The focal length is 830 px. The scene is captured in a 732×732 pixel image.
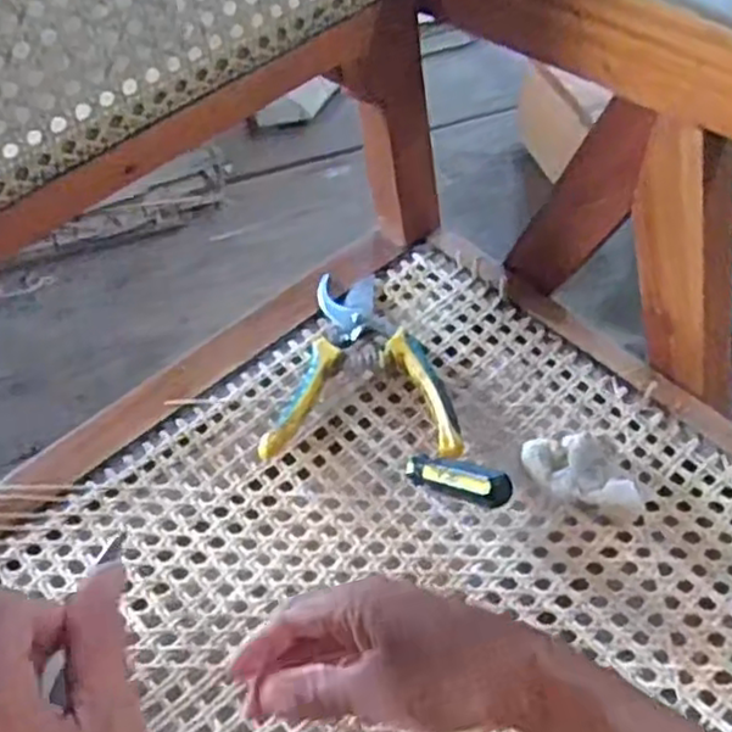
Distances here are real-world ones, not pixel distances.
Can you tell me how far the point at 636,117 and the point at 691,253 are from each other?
9.4 cm

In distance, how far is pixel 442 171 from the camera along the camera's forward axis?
144.1 centimetres

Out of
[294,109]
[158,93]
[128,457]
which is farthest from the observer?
[294,109]

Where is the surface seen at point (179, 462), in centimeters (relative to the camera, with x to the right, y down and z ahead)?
(-13.2, 6.8, 58.5)

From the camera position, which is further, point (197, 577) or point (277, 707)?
point (197, 577)

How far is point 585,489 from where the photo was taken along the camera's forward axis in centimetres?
54.2

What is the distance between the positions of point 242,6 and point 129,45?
77 mm

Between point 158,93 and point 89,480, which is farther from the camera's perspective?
point 89,480

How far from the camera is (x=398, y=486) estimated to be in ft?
1.87

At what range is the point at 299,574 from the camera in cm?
53.3

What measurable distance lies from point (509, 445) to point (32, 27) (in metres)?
0.39

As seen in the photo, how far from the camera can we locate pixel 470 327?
648 mm

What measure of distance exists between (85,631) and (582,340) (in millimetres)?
439

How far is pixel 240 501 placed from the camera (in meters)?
0.56

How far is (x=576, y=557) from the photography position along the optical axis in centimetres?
53.4

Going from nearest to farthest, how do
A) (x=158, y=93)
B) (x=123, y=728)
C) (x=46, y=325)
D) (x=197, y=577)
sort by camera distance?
(x=123, y=728) < (x=158, y=93) < (x=197, y=577) < (x=46, y=325)

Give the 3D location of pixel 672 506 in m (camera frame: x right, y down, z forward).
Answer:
(0.204, 0.093, 0.552)

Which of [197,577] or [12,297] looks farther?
[12,297]

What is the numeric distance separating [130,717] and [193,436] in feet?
1.03

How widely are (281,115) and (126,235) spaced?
14.52 inches

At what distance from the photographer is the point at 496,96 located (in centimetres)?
147.6

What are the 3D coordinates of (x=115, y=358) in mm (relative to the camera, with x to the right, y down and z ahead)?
(-368, -11, 1212)

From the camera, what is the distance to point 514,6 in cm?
54.1
